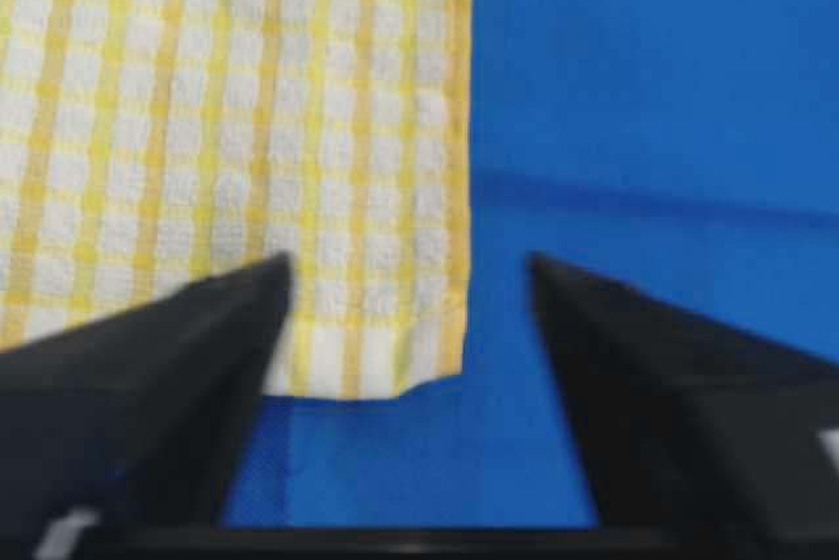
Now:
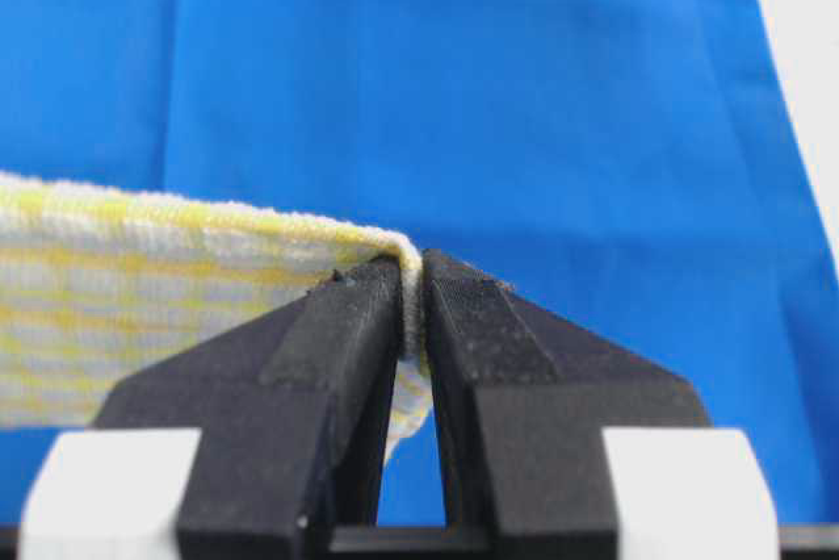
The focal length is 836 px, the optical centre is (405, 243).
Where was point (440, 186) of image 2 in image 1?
out of view
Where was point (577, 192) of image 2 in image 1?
out of view
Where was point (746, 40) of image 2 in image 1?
out of view
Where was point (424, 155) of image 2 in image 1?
out of view
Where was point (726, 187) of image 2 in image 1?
out of view
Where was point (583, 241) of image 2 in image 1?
out of view
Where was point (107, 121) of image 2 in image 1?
out of view
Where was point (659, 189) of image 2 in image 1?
out of view
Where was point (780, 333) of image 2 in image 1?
out of view
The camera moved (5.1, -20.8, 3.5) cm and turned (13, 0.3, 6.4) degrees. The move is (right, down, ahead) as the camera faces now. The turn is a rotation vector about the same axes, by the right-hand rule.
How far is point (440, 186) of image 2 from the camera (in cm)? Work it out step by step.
In image 1: out of view, so can't triangulate
Estimated depth ≈ 35.1 cm
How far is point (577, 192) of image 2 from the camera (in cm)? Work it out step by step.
In image 1: out of view, so can't triangulate
Estimated depth ≈ 36.3 cm
